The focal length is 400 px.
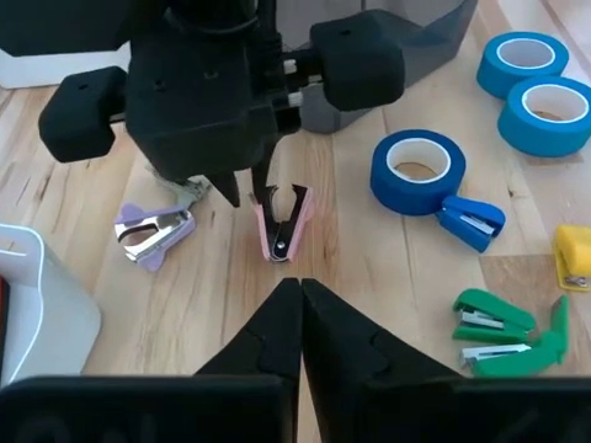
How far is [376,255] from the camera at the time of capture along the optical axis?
0.889 ft

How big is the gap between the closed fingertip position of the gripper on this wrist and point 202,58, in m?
0.10

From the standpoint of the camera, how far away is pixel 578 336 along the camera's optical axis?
0.23m

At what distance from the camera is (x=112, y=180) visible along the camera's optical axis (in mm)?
335

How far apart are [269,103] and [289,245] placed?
0.14m

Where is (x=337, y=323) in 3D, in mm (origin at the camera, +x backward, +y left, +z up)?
(-78, -8, -20)

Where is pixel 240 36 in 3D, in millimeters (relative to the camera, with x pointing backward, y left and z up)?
(-153, 21, 72)

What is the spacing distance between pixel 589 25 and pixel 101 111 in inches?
17.25

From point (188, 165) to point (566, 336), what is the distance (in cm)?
21.1

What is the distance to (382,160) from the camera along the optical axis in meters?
0.29

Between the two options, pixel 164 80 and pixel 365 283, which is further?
pixel 365 283

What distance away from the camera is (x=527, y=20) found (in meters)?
0.41

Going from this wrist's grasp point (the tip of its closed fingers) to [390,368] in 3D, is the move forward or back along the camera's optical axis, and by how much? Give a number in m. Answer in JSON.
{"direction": "back", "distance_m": 0.049}

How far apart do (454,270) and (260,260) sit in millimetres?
126

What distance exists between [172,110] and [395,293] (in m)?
0.18

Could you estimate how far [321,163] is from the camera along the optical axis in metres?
0.32

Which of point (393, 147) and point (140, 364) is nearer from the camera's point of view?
point (140, 364)

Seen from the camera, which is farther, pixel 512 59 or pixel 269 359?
pixel 512 59

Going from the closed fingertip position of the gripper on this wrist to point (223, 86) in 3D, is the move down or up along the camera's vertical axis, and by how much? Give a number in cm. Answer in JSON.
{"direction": "up", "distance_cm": 6.9}

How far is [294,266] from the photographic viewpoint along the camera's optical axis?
0.889 ft

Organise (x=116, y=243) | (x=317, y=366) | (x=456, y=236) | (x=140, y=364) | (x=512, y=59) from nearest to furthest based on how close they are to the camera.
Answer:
1. (x=317, y=366)
2. (x=140, y=364)
3. (x=456, y=236)
4. (x=116, y=243)
5. (x=512, y=59)

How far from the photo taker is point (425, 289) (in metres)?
0.25

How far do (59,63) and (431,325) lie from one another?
1.411 feet

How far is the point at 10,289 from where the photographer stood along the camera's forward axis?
27.4cm

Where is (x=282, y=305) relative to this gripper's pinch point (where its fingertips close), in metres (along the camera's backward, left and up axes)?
(0.024, 0.004, 0.002)

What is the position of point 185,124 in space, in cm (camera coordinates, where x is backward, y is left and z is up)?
(-13.8, 3.9, 3.4)

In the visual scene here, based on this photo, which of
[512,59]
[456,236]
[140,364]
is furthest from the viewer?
[512,59]
